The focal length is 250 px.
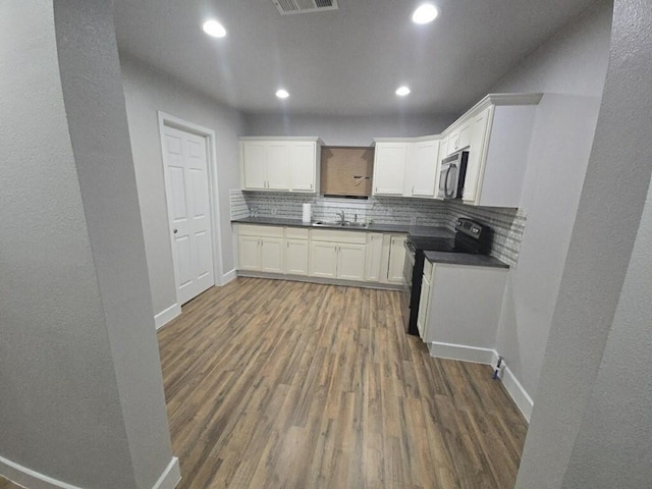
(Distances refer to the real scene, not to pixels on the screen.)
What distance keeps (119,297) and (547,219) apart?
7.69 ft

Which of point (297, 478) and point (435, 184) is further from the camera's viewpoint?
point (435, 184)

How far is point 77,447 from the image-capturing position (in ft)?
3.56

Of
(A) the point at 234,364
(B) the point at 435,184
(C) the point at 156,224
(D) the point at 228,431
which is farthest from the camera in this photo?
(B) the point at 435,184

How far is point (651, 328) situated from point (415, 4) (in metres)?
1.86

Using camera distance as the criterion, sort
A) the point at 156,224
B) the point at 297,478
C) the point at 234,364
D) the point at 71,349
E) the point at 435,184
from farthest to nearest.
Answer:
the point at 435,184 > the point at 156,224 > the point at 234,364 > the point at 297,478 > the point at 71,349

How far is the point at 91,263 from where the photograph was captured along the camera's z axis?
0.83 m

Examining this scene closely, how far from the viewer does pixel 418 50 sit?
198 cm

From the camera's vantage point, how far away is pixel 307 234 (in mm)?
3898

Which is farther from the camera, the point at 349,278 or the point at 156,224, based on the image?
the point at 349,278

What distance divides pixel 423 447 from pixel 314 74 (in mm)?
3114

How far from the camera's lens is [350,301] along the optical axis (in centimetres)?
346

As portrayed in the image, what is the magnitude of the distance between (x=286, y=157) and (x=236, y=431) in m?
3.47

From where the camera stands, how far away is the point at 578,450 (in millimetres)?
645

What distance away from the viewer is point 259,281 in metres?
4.07

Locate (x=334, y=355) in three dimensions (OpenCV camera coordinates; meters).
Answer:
(0.08, 1.01, 2.30)

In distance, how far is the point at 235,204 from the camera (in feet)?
13.4

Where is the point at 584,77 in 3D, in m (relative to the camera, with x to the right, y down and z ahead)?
(1.48, -0.96, 1.45)

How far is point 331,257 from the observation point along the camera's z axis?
389 cm

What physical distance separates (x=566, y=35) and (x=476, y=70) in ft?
2.46

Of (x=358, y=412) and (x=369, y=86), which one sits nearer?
(x=358, y=412)

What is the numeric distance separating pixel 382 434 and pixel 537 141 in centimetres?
226

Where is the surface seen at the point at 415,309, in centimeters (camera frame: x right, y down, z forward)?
(93, 67, 263)
